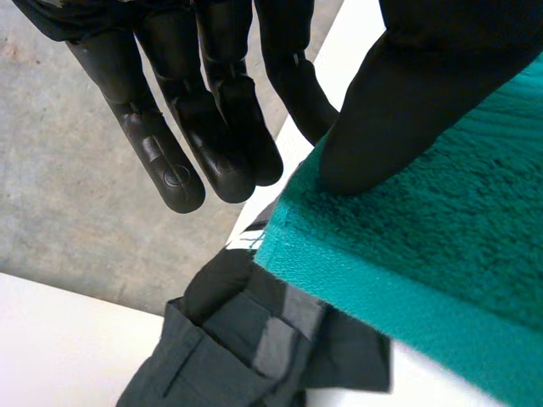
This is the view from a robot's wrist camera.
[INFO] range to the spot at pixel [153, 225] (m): 0.580
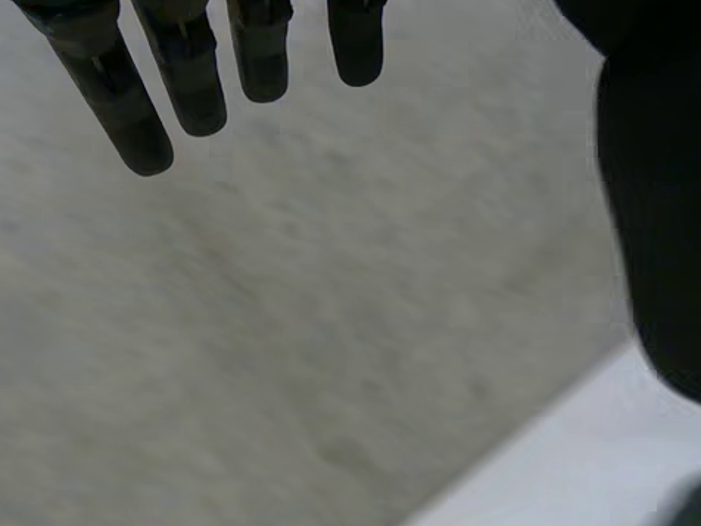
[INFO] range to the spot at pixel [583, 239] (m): 0.775
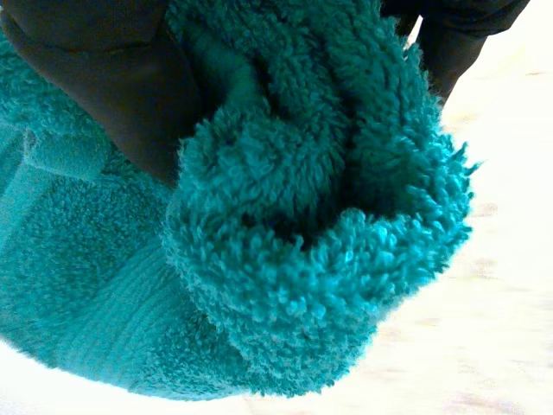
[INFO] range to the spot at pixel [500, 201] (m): 0.489
